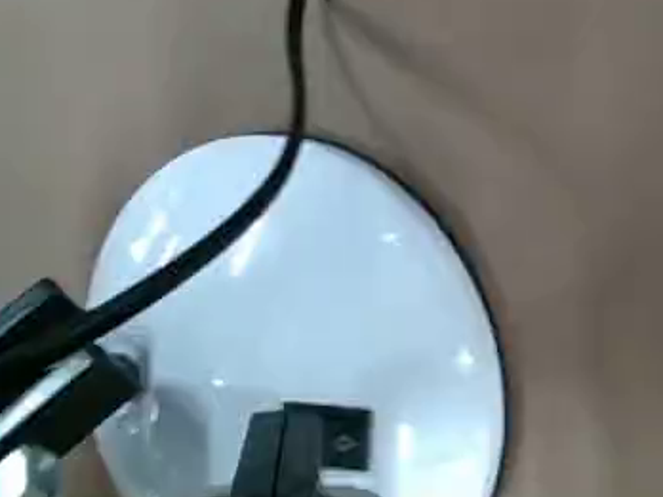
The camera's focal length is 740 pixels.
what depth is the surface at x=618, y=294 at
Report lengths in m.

0.168 m

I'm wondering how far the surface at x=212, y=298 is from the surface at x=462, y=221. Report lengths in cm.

7.6 cm

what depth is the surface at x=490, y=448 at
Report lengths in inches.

7.1 in

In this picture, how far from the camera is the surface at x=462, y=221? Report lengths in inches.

7.3 in

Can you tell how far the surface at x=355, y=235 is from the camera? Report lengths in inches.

7.5 in

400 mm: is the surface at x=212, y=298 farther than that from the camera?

nope

